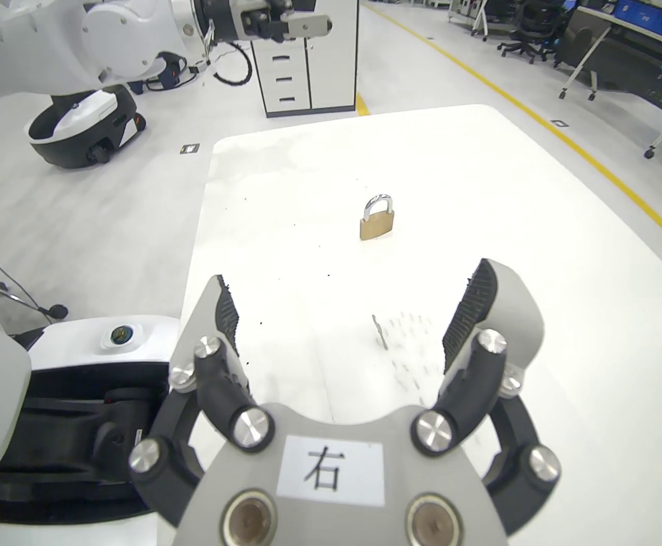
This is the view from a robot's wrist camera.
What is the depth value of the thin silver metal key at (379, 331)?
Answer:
Around 9.6 inches
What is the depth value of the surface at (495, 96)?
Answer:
Around 87.8 inches
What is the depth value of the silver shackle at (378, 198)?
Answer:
Around 10.9 inches
